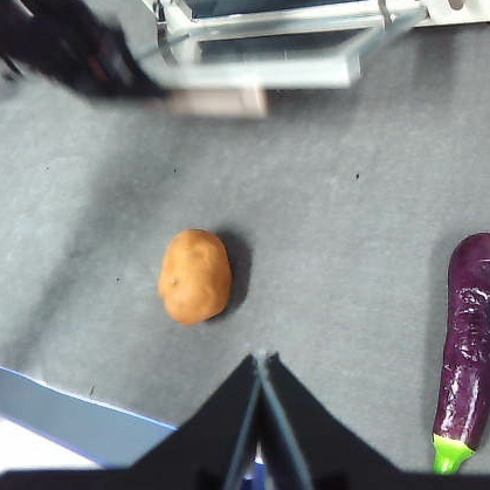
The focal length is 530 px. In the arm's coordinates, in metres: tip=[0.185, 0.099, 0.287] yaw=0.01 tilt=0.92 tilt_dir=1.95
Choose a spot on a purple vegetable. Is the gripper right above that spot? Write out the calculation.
Purple vegetable: pixel (481, 267)
Where the gripper would land: (438, 473)
Gap right in the image ≈ 0.052 m
Gap up in the image ≈ 0.123 m
Image right, in the arm's axes = (cos(yaw), sin(yaw)) = (cos(0.01), sin(0.01)) = (1.000, 0.010)
Image up, in the arm's axes = (-sin(yaw), cos(yaw)) = (-0.010, 1.000)
Move = gap right × image right + gap up × image up = 0.052 × (1.000, 0.010) + 0.123 × (-0.010, 1.000) = (0.051, 0.124) m
Goal = tip + move = (0.185, 0.099) + (0.051, 0.124) = (0.236, 0.223) m
Length of the move = √(0.051² + 0.124²) = 0.134 m
Lined up (within 0.02 m)? 0.134 ≥ 0.02, so no
